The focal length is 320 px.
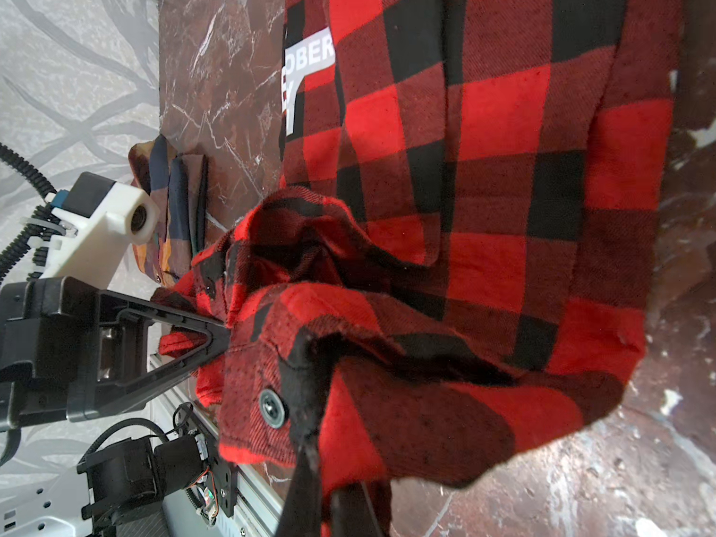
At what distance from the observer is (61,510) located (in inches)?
12.43

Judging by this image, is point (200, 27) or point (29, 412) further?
point (200, 27)

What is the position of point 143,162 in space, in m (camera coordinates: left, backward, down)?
(0.397, -0.545, -0.183)

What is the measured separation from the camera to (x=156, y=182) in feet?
1.552

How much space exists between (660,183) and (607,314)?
0.176 feet

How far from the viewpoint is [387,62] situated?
0.626 feet

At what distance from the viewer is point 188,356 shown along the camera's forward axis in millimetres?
175

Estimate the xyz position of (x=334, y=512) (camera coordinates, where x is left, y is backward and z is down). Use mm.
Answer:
(5, -67, 48)

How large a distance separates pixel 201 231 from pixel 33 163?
1.241ft

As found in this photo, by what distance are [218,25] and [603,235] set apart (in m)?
0.475

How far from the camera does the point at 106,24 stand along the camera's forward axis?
562 mm

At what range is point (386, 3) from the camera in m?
0.185

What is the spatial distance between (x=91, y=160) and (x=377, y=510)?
759mm

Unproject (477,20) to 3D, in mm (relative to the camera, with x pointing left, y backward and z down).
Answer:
(-60, -170, -119)

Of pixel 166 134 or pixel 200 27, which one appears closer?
pixel 200 27

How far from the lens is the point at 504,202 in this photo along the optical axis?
172mm

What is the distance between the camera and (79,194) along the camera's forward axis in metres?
0.188

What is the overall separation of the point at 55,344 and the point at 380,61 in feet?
0.745

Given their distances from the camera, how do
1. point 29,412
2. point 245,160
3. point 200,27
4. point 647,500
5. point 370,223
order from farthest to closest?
point 200,27 > point 245,160 > point 370,223 > point 647,500 > point 29,412

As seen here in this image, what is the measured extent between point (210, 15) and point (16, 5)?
1.267 feet

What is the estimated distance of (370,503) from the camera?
0.076 meters

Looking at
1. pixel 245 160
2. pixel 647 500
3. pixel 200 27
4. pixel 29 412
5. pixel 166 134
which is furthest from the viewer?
pixel 166 134

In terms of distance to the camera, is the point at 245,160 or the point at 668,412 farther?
the point at 245,160
